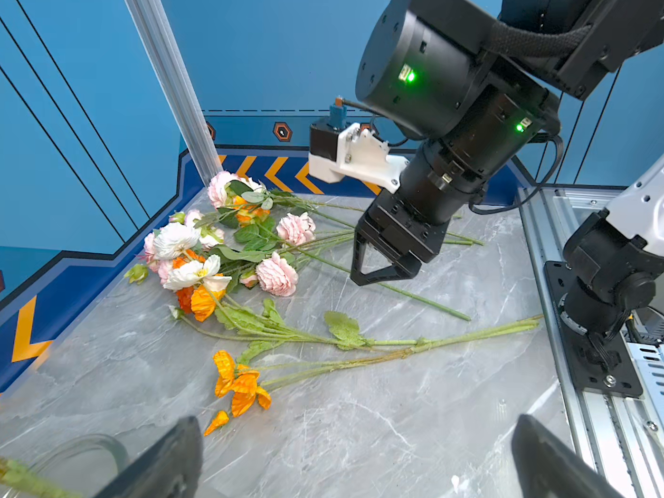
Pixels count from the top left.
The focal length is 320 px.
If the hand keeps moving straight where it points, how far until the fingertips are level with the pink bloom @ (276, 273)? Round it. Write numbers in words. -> Thirty-seven centimetres
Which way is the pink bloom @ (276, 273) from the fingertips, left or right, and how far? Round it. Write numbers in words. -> Left: twelve centimetres
